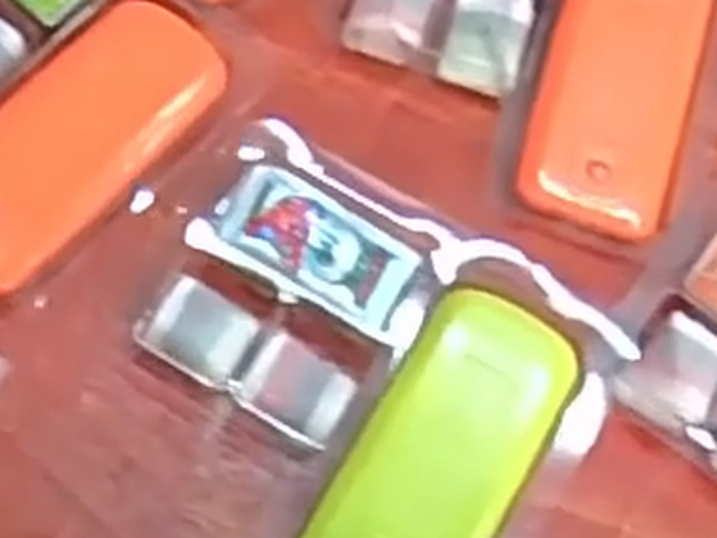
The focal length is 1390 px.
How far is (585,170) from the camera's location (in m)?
0.450

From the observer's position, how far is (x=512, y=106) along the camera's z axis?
45.7 centimetres

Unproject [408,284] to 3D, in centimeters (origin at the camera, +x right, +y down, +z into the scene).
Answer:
(1.3, 0.5, 41.2)

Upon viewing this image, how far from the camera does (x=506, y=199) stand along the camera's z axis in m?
0.444

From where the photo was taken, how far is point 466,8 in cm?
46.5

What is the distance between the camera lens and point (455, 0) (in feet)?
1.524

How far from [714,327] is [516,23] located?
114 millimetres

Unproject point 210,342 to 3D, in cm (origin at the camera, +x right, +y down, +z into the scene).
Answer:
(-4.2, 2.1, 39.2)

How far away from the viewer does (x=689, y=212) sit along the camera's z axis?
44.9 centimetres

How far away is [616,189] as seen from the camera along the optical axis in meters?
0.449

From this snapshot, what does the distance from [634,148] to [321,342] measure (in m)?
0.123

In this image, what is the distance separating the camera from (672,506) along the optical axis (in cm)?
41.5

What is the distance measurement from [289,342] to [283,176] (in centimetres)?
5.1

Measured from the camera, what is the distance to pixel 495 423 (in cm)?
39.9

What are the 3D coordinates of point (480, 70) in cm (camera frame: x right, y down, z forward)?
(3.7, -6.2, 45.9)

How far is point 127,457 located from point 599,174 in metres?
0.171

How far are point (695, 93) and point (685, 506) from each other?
0.134 m
